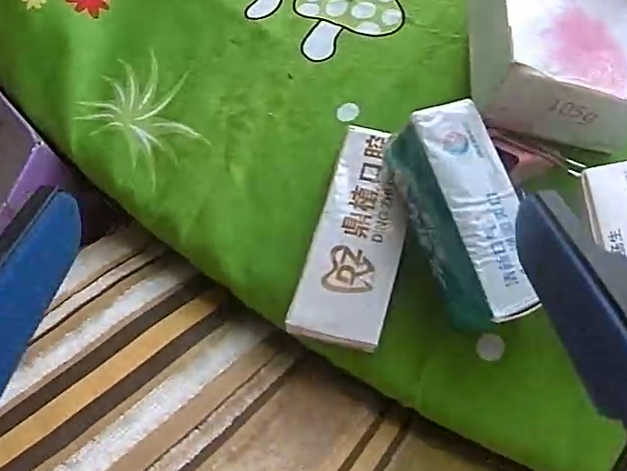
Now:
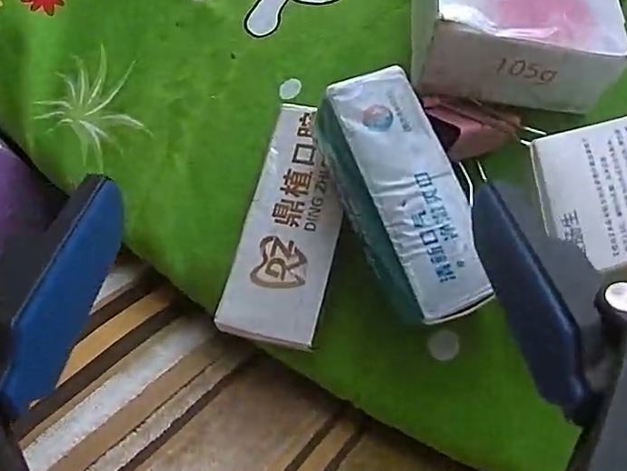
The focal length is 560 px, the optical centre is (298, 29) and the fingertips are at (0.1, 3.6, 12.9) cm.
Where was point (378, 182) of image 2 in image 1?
[457, 199]
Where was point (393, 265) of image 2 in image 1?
[464, 272]
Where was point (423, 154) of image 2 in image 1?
[493, 177]
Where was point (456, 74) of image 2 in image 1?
[516, 110]
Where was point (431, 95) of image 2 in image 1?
[490, 127]
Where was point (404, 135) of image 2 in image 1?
[478, 160]
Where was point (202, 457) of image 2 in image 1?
[265, 453]
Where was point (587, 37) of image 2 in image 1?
[626, 87]
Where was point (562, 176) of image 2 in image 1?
[608, 201]
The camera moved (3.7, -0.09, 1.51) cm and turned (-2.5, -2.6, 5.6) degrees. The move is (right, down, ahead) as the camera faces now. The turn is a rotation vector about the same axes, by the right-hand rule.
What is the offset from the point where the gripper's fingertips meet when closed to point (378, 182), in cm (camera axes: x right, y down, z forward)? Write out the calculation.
Same point in image 1: (457, 199)
Lens distortion: significant, but it mostly cancels in the depth
Without the rotation = (457, 199) rotated by (2.5, 2.6, -5.6) degrees = (498, 157)
Parallax in x = 498 − 378 = 120 px
Pixels from centre = 498 − 298 = 200 px
Depth = (focal length × move right − pixels from centre × move ahead) ÷ parallax = (560 × 3.7 − 200 × 1.51) ÷ 120 = (2072 − 302) ÷ 120 = 1770 ÷ 120 = 14.8 cm
Right of the camera ≈ 2.2 cm
Down from the camera ≈ 4.2 cm
From the fingertips = (right, down, depth) − fingertips = (2.2, 4.2, 14.8) − (0.1, 3.6, 12.9) = (2.1, 0.6, 1.9) cm
Between the fingers? no
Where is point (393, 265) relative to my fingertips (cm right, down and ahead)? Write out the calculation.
Same point in image 1: (464, 272)
Lens distortion: too large to triangulate
Estimated depth ≈ 13.1 cm
Right of the camera ≈ 2.4 cm
Down from the camera ≈ 5.9 cm
From the fingertips = (right, down, depth) − fingertips = (2.4, 5.9, 13.1) − (0.1, 3.6, 12.9) = (2.3, 2.3, 0.2) cm
Between the fingers? no
